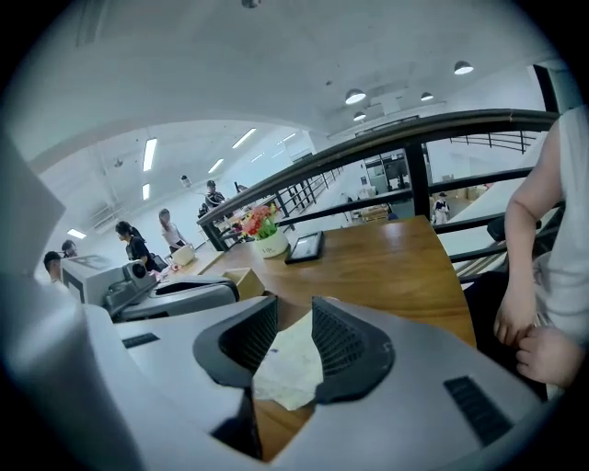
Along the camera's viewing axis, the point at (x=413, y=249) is 10 inches out.
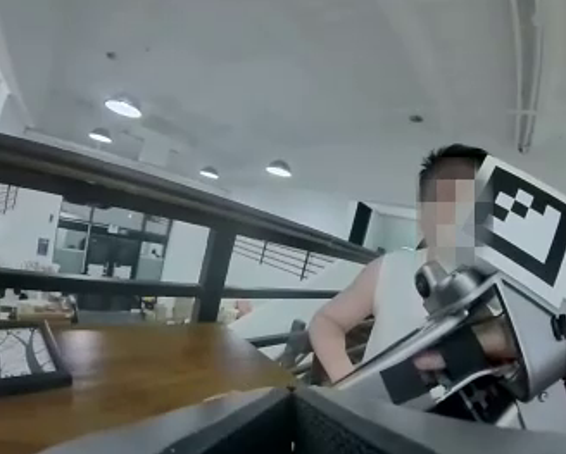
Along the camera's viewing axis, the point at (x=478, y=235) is 4 inches out.
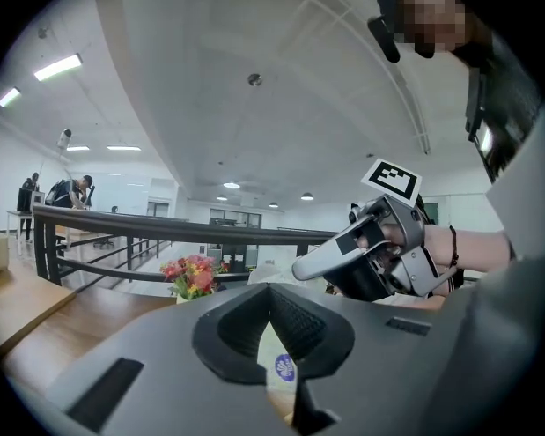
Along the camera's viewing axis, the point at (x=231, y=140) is 119 inches out.
